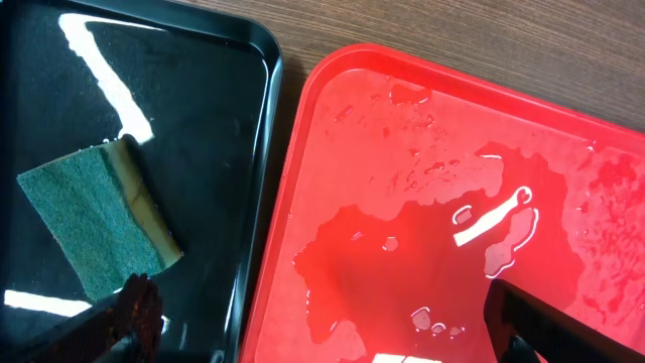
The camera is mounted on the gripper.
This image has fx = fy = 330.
**How much does the wrist need to advance for the fingertips to be even with the black tray at <202, 91>?**
161 mm

**How much does the wrist need to advance for the fingertips to be even with the shallow puddle at <433, 251>?**
153 mm

**how far left-right is the shallow puddle at <433, 251> relative to the hand**
right: 95 mm

**Should you shift left or right to be lined up with the black tray at <202, 91>?**
left

**What up/down adjustment of the end effector, in its own frame, centers it on the black tray at <202, 91>?**
up: 29 mm

